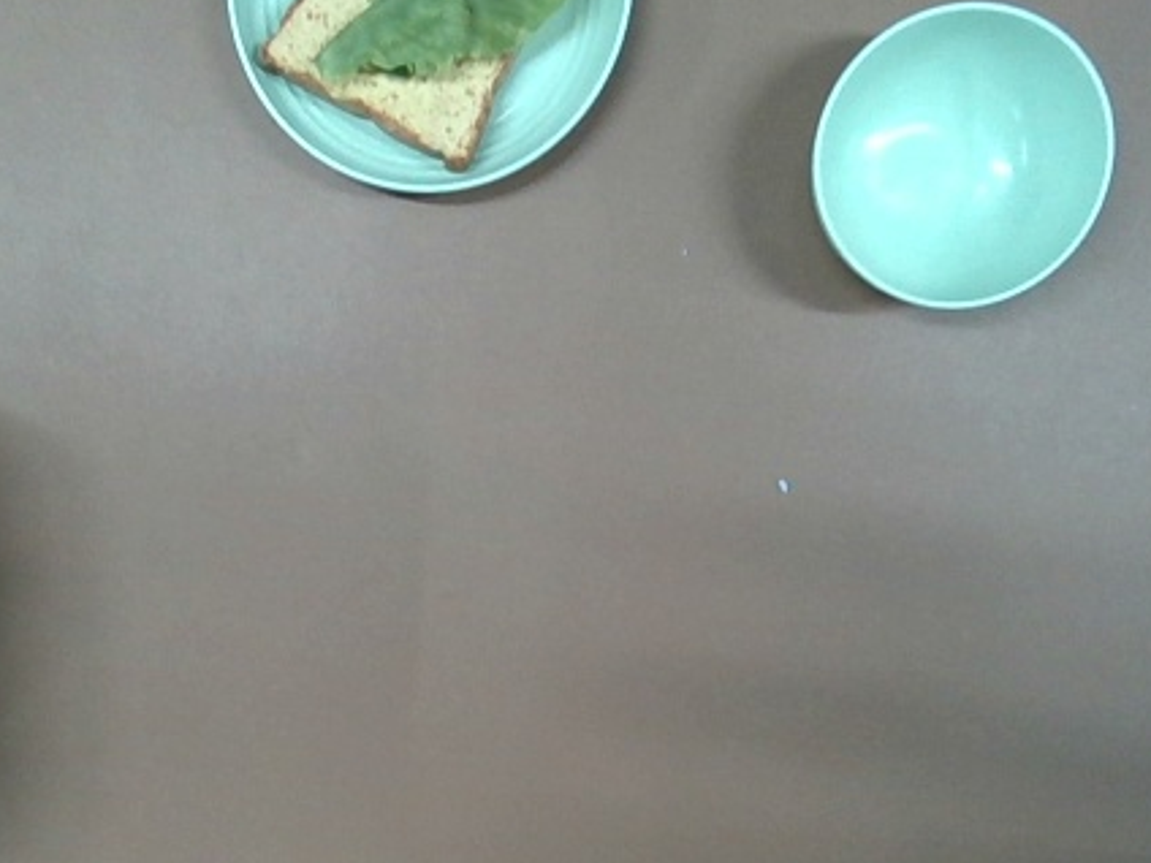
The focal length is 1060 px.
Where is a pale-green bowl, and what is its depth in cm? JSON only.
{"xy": [967, 131], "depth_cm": 51.0}
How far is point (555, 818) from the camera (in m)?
0.599
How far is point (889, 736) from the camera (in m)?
0.578
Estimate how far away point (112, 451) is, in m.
0.579
